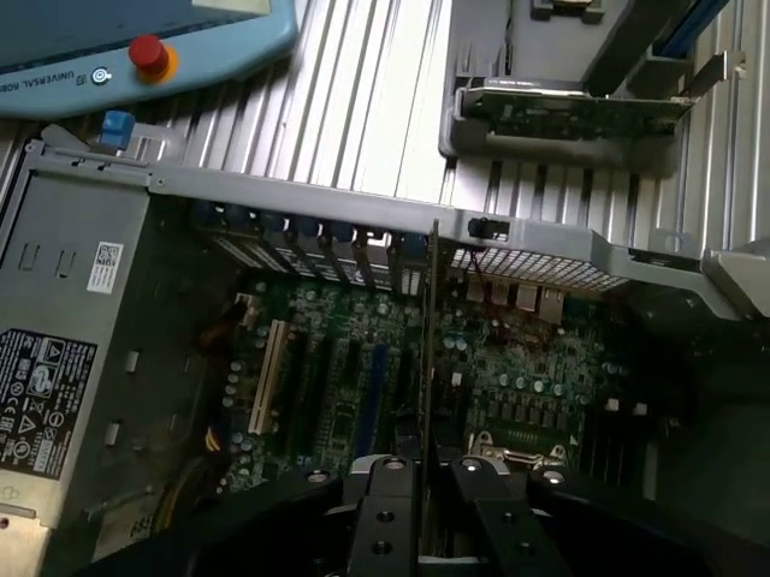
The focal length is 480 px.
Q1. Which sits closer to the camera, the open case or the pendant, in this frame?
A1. The open case.

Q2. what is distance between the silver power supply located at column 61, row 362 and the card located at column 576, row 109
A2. 0.367 m.

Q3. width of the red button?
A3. 0.030 m.

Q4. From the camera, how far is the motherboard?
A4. 0.366 m.

